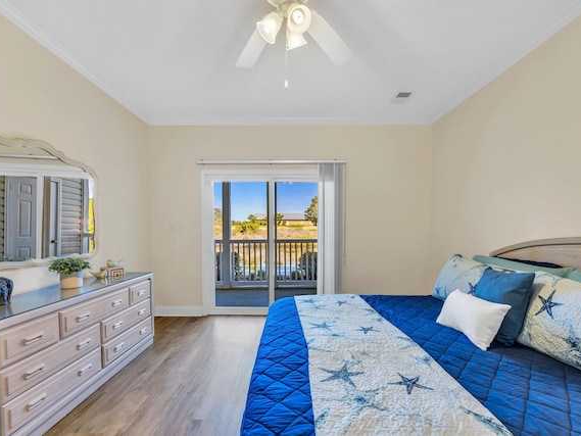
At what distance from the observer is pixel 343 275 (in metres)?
3.54

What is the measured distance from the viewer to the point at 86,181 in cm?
239

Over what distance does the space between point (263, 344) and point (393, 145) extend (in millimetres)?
3049

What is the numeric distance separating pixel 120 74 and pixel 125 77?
5 cm

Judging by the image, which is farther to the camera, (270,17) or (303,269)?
(303,269)

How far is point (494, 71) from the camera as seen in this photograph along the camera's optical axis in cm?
237

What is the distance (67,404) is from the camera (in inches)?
67.9

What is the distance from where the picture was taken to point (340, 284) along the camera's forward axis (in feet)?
11.3

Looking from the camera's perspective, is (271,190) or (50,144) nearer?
(50,144)

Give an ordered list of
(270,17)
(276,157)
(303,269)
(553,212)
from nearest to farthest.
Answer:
(270,17) < (553,212) < (276,157) < (303,269)

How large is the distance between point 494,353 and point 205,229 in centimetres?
314

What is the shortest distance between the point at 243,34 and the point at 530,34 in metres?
2.06

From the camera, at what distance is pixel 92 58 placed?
2174 millimetres

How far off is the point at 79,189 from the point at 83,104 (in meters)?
0.78

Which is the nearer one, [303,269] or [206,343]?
[206,343]

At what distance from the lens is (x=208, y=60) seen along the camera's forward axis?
2221 mm

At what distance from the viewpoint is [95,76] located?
2.42 meters

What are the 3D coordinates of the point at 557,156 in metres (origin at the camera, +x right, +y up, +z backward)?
(1.84, 0.43, -1.87)

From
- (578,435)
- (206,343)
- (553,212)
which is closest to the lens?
(578,435)

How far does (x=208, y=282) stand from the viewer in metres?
3.57

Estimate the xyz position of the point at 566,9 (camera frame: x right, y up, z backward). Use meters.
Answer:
(1.76, 1.33, -1.72)

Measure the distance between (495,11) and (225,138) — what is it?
283 cm

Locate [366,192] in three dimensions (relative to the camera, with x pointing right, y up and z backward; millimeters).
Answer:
(1001, 341, -3535)
